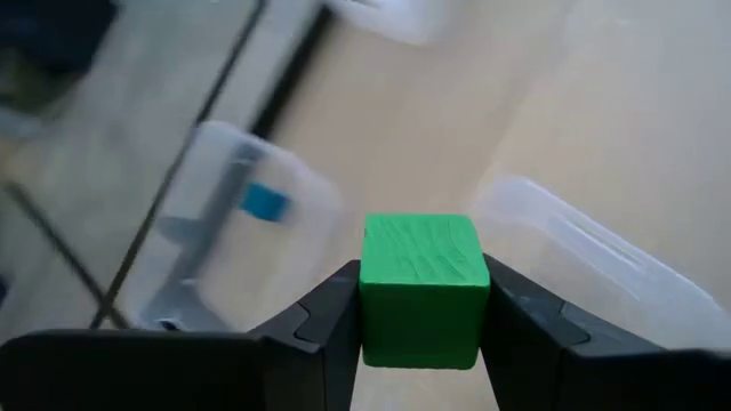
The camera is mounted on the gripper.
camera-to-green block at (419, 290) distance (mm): 83
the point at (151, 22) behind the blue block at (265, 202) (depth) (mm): 1639
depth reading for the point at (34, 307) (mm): 1988
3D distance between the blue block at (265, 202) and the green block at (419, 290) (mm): 304
